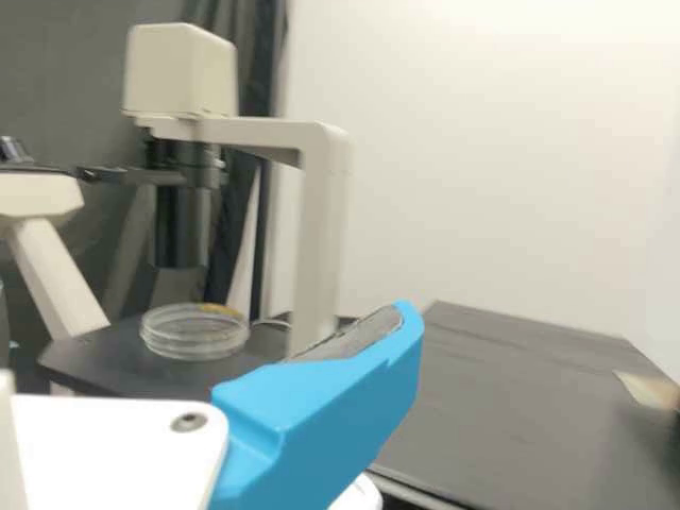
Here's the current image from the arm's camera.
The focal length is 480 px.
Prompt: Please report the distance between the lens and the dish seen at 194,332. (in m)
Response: Maybe 0.422 metres.

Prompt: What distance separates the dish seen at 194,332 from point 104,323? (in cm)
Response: It's about 11.5 centimetres.

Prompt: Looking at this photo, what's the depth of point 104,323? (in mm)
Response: Somewhere near 472 millimetres.

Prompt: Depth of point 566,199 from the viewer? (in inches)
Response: Depth: 33.8 inches.

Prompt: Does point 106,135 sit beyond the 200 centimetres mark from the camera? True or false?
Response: false

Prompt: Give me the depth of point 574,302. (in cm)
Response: The camera is 86.8 centimetres from point 574,302.

